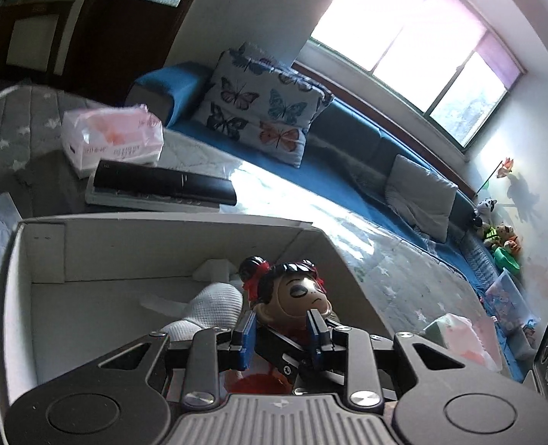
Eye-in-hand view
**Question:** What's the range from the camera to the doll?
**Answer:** Approximately 0.16m.

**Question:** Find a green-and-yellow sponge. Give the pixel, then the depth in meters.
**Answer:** Not found.

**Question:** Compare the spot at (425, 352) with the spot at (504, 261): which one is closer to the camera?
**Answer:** The spot at (425, 352).

